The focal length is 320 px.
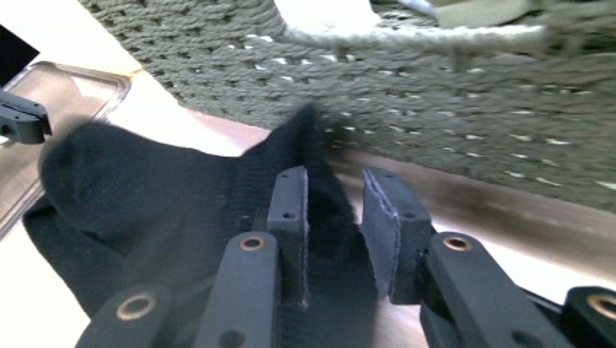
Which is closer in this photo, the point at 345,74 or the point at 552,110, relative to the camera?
the point at 552,110

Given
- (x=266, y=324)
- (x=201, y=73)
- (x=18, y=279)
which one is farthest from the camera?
(x=18, y=279)

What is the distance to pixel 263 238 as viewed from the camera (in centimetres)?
7.1

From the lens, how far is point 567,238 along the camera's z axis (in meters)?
0.112

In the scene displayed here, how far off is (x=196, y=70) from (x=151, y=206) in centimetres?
8.7

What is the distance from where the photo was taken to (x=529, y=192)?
0.406ft

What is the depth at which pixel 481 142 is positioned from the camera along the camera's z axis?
0.375 feet

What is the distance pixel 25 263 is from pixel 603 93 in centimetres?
32.7

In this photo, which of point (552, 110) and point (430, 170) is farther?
point (430, 170)

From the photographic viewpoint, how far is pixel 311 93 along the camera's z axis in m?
0.144

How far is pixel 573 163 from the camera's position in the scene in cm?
10.1

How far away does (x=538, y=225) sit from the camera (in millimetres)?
118

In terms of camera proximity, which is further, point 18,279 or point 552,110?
point 18,279

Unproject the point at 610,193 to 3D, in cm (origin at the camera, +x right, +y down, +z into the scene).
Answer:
(10.0, 0.7, 10.3)

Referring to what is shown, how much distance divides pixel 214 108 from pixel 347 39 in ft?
0.444

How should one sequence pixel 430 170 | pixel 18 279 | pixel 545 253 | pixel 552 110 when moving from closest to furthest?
1. pixel 552 110
2. pixel 545 253
3. pixel 430 170
4. pixel 18 279

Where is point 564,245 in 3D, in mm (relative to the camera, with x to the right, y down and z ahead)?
(92, 26, 112)

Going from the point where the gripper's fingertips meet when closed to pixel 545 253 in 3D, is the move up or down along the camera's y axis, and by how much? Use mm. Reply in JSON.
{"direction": "down", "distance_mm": 22}

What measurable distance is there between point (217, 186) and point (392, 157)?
100 mm

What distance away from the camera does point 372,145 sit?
6.06 inches

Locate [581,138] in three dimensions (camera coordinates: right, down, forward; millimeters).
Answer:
(81, -10, 92)

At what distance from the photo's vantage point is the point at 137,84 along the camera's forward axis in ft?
1.002

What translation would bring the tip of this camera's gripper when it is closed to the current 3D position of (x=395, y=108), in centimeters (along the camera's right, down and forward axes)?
(2.6, -3.2, 1.1)

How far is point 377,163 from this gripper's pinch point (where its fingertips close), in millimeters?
54

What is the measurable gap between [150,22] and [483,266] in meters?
0.185

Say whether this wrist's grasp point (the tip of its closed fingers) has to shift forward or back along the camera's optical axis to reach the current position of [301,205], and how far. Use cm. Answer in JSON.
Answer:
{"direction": "back", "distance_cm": 3.2}

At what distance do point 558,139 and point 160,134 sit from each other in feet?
0.805
